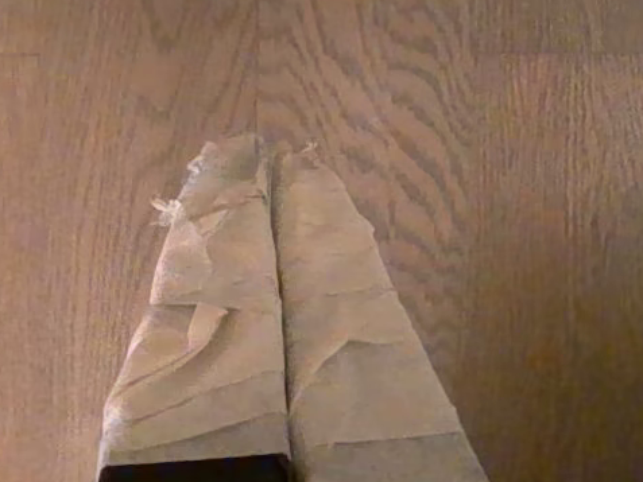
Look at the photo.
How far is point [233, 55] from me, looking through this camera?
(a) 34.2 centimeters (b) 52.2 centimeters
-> b
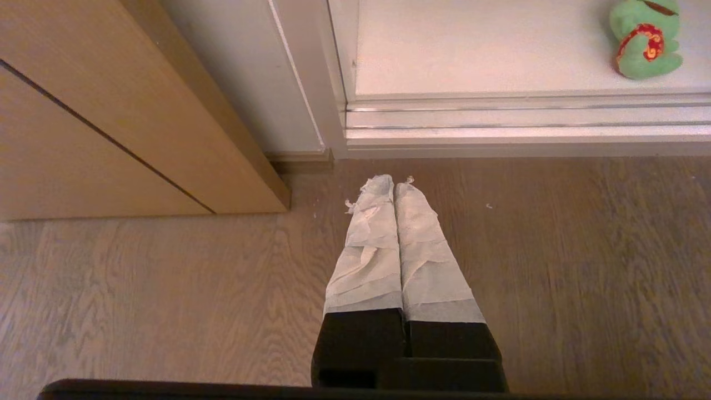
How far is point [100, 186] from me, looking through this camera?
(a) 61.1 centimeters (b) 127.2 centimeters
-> a
